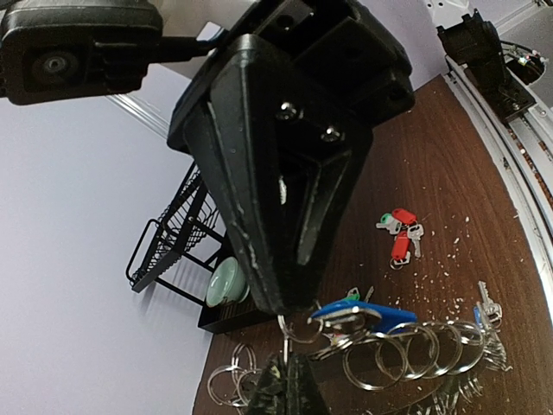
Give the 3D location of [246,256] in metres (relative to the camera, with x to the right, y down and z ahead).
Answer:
(-0.012, 0.012, 0.087)

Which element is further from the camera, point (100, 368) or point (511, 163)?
point (100, 368)

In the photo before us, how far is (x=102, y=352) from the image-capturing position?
19.83 inches

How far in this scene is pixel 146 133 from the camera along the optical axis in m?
0.816

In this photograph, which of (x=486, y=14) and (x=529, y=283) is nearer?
(x=529, y=283)

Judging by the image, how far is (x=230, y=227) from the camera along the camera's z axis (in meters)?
0.092

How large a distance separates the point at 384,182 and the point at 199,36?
18.46 inches

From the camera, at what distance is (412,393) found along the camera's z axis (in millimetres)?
263

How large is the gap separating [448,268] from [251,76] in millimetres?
339

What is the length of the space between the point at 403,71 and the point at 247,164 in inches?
2.81

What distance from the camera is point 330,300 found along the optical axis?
453mm

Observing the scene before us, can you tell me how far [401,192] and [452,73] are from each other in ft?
1.043

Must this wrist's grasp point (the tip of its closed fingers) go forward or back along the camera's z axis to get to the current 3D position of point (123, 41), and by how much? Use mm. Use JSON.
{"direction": "back", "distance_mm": 29}

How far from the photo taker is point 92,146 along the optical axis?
26.39 inches

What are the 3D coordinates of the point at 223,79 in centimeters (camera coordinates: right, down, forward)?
(-1.9, -4.3, 8.4)

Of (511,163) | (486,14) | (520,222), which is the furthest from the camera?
(486,14)

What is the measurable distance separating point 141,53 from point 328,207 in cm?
8.0

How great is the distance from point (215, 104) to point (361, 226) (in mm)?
438

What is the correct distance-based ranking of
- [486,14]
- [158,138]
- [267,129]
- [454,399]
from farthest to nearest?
[158,138], [486,14], [454,399], [267,129]

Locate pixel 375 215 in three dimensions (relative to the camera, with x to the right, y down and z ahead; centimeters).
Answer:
(15.5, -0.1, 48.1)

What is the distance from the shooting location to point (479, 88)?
0.402m

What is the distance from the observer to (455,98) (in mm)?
463

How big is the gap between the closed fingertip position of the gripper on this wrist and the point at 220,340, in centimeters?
63.0

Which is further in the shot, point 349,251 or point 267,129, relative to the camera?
point 349,251

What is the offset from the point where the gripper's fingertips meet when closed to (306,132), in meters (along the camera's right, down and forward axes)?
(0.006, -0.081, 0.003)

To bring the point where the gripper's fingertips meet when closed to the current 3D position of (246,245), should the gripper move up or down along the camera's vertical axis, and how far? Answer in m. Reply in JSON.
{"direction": "up", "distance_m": 0.043}

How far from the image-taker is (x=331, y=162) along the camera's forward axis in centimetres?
10.8
